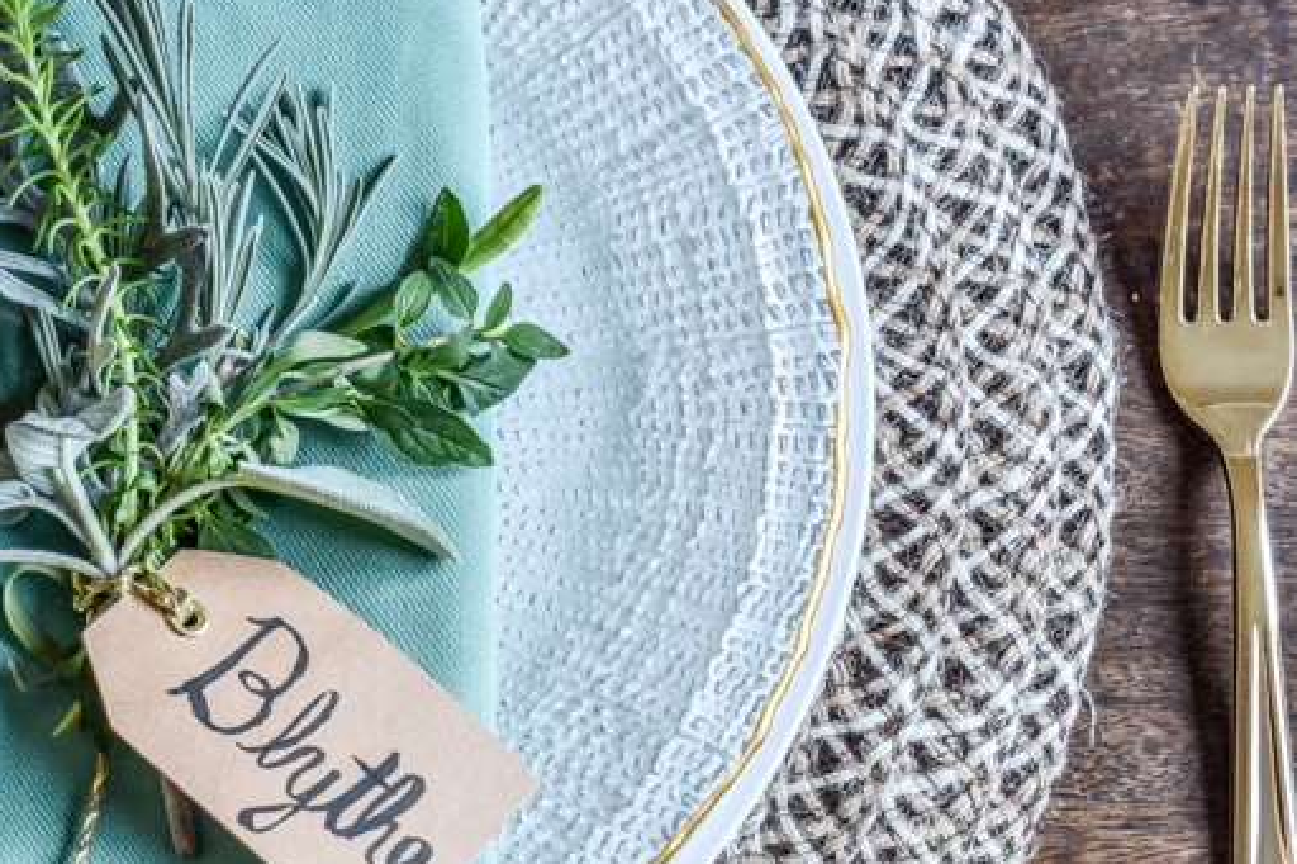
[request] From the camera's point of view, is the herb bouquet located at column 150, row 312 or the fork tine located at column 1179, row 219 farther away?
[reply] The fork tine
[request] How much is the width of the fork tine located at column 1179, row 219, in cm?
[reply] About 0.5 cm
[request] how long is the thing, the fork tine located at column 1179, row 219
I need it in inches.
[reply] About 2.1 in
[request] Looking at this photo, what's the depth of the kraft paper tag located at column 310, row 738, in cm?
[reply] About 43.0 cm
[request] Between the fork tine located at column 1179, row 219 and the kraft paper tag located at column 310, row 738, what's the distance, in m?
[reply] About 0.250 m
